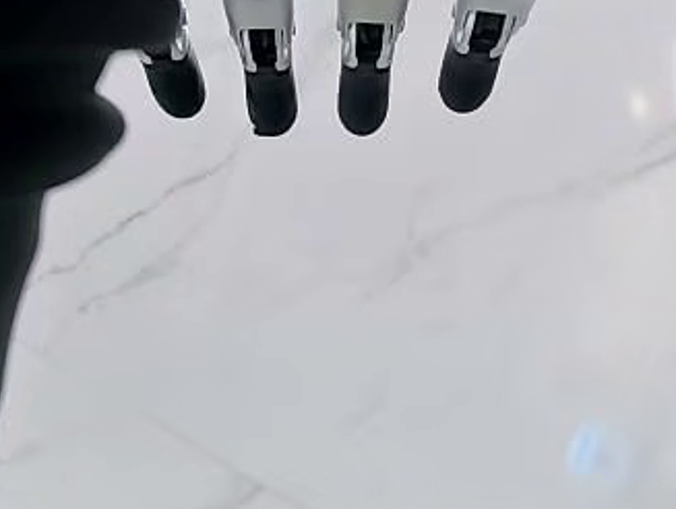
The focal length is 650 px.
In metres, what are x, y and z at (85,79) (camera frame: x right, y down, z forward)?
(-0.024, -0.017, 0.060)

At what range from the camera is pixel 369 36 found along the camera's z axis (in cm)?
16.3

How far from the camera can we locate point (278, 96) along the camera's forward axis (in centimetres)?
18.5

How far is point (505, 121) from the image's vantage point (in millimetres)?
843

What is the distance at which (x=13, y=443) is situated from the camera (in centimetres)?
109.2

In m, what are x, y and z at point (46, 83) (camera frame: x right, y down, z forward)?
(-0.024, -0.014, 0.052)

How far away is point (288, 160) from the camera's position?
38.58 inches

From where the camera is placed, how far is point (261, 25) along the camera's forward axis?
0.143 meters

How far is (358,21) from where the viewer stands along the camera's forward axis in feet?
0.498

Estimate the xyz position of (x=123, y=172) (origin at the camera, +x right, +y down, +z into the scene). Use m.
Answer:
(-0.387, -0.147, 1.153)

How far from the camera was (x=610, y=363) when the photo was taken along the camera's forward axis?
75.7 cm

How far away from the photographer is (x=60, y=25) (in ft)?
0.159
